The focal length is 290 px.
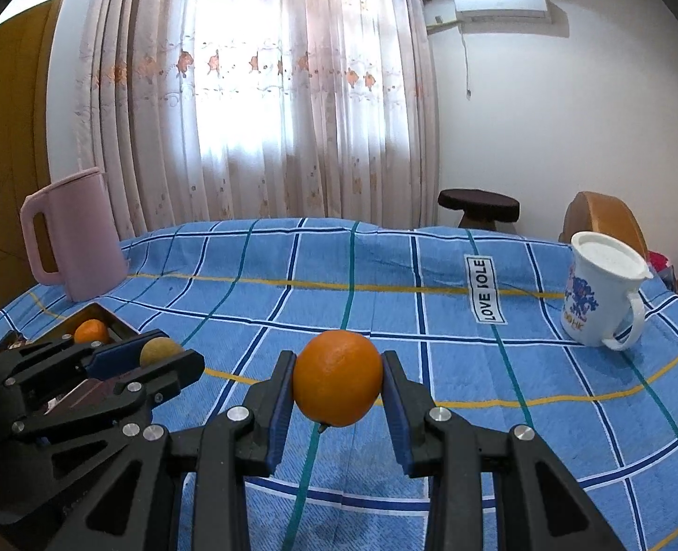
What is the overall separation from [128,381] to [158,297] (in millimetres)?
300

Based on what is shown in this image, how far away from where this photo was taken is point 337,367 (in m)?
0.098

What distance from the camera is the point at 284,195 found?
1349mm

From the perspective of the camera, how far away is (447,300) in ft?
0.986

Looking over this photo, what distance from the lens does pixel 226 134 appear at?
106.4 centimetres

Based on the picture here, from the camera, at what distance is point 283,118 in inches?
48.24

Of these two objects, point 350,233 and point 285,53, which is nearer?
point 350,233

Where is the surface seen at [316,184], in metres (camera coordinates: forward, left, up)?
(1.381, 0.110, 0.450)

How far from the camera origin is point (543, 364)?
0.201 metres

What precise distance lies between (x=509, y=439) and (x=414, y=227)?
7.390ft

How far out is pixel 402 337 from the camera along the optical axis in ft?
0.841

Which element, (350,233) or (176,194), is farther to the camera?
(176,194)

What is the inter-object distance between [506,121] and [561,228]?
94.6 centimetres

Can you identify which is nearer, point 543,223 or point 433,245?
point 433,245

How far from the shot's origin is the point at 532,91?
1.492 m

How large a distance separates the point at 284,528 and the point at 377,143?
1.913m

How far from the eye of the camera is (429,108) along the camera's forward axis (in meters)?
1.941

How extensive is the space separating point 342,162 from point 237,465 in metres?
1.630

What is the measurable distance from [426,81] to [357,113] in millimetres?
893

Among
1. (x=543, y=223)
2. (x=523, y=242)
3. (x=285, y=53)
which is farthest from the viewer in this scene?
(x=543, y=223)

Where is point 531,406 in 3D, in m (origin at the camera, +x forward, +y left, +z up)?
(0.163, -0.144, -0.096)

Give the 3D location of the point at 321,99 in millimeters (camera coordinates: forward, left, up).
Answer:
(1274, 87, 900)

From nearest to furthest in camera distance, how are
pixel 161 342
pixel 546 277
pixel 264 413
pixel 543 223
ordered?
pixel 264 413 < pixel 161 342 < pixel 546 277 < pixel 543 223
